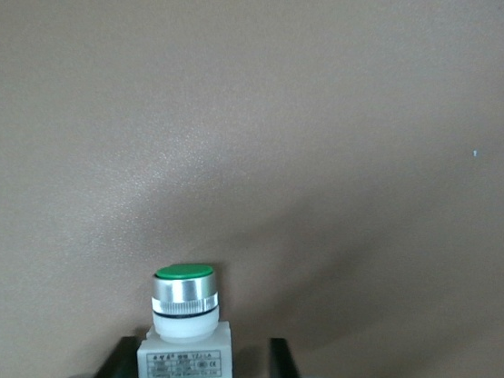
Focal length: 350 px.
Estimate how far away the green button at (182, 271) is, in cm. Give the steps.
True span ~ 2.4 cm
Edge pixels: (157, 271), (212, 271)
Span in the image = 212 - 157 = 55 px
Distance = focal length * true span / span in the image = 350 * 2.4 / 55 = 15.3 cm
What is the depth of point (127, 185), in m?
0.161
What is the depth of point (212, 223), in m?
0.163
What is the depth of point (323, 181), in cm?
16.2
